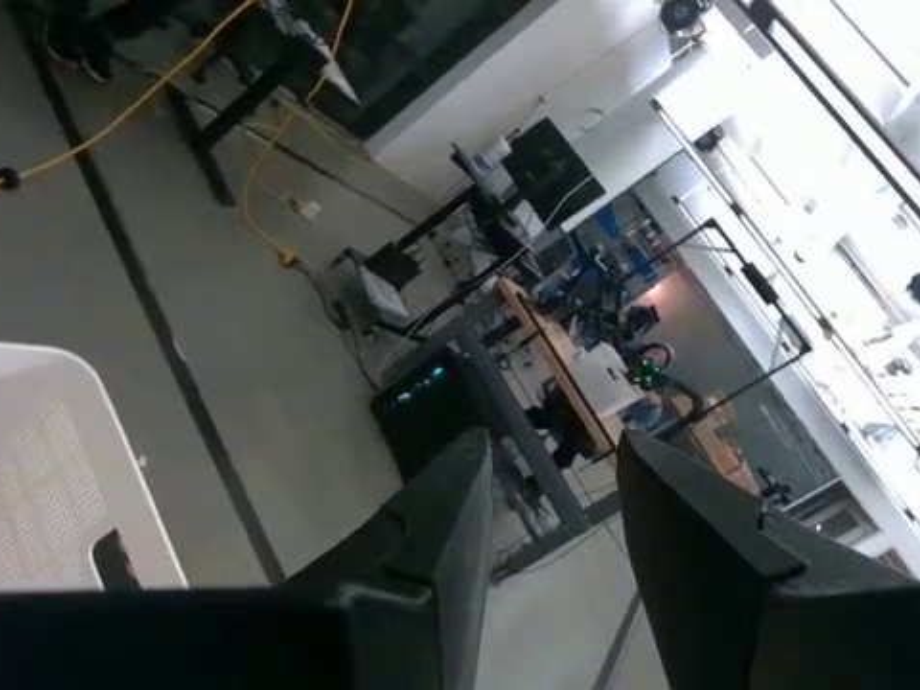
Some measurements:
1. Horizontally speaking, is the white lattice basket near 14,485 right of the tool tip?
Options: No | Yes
No
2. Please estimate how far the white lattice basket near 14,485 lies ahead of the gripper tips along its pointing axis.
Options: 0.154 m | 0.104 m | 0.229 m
0.229 m
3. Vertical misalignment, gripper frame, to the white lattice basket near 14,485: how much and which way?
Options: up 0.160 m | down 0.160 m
down 0.160 m
